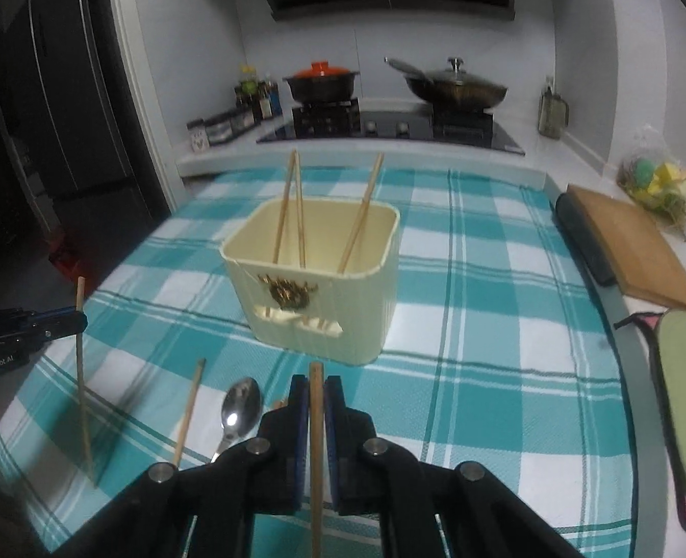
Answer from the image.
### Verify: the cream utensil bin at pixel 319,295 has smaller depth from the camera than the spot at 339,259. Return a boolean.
true

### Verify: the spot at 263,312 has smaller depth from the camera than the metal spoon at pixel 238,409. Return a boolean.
false

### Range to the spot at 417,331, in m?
Maybe 0.350 metres.

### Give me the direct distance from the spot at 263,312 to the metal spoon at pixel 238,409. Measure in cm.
About 10.4 centimetres apart.

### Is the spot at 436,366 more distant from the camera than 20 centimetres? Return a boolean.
true

